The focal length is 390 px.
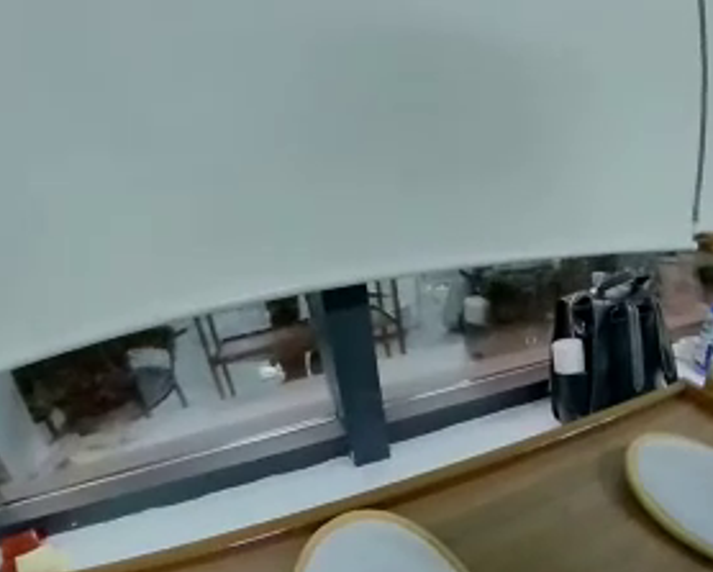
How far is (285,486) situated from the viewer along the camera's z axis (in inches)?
27.20

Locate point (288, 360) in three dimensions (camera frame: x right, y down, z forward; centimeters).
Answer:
(-16.4, 17.1, 92.0)

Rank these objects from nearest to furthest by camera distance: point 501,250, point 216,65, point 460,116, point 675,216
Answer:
point 216,65 < point 460,116 < point 501,250 < point 675,216

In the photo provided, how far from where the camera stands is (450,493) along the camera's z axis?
0.25 m

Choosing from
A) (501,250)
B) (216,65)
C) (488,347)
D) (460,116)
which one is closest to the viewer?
(216,65)

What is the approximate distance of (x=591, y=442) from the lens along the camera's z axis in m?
0.27

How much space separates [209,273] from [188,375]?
494mm

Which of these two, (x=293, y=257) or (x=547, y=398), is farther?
(x=547, y=398)

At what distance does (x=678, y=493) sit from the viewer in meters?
0.18

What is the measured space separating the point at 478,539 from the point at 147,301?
516 millimetres

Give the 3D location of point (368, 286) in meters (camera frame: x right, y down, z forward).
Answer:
(0.018, -0.001, 0.657)

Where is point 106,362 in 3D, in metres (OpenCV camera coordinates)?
(-0.626, 0.157, 0.909)

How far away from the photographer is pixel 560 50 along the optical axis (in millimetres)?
605

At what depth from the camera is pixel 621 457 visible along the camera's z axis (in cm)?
25.1

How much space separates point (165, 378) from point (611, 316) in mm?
1021

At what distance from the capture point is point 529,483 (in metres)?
0.25

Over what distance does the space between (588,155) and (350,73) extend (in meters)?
0.44

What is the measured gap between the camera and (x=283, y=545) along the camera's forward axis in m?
0.23

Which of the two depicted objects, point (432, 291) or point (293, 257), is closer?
point (293, 257)

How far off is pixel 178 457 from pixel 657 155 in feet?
3.98

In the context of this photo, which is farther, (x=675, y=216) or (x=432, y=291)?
(x=432, y=291)

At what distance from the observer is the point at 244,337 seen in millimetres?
922

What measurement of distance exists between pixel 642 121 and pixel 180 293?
2.907 feet
